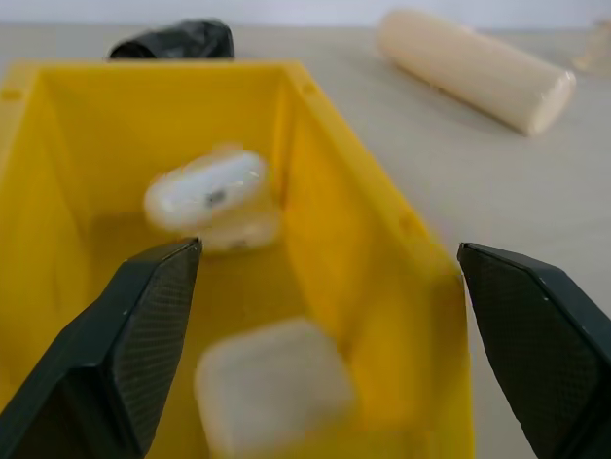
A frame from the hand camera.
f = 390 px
### Which has more distance from the camera: the spot at pixel (466, 56) or the spot at pixel (206, 221)?
A) the spot at pixel (206, 221)
B) the spot at pixel (466, 56)
B) the spot at pixel (466, 56)

### Compute the depth of the spot at pixel (408, 225) in camera coordinates.
A) 0.06 m
B) 0.21 m
C) 0.03 m
D) 0.11 m
D) 0.11 m

### How much distance separates the camera from the spot at pixel (553, 95)?
A) 0.56 m
B) 0.32 m
B) 0.32 m

### Calculate the distance from the spot at pixel (264, 261) to the spot at pixel (408, 225).
A) 0.05 m
B) 0.10 m
B) 0.10 m

### Does the spot at pixel (48, 96) lie farther from the camera than the spot at pixel (495, 70)?
A) Yes
B) No
B) No

### What is the distance between the camera and the spot at pixel (264, 261)?
A) 0.19 m
B) 0.11 m
A) 0.19 m

### Next, the distance between the spot at pixel (206, 221) and the spot at pixel (553, 95).
A) 0.07 m
B) 0.03 m
C) 0.15 m
D) 0.31 m
D) 0.31 m

